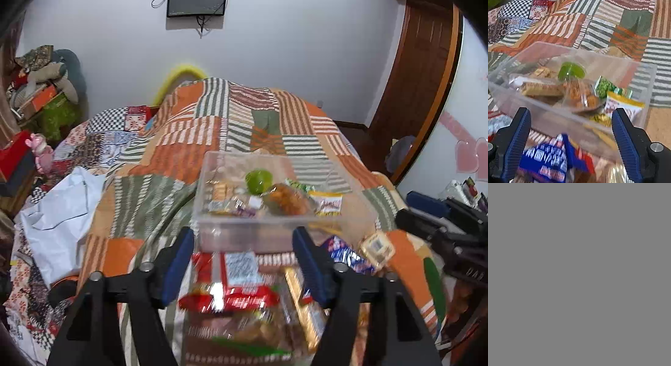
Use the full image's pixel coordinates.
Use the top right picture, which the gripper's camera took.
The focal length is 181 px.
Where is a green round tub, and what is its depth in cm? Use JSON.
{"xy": [571, 70], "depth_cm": 34.2}
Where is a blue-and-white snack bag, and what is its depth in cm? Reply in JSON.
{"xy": [552, 161], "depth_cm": 17.2}
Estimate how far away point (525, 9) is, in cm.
101.2
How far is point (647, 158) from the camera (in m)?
0.070
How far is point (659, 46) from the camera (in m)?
0.485
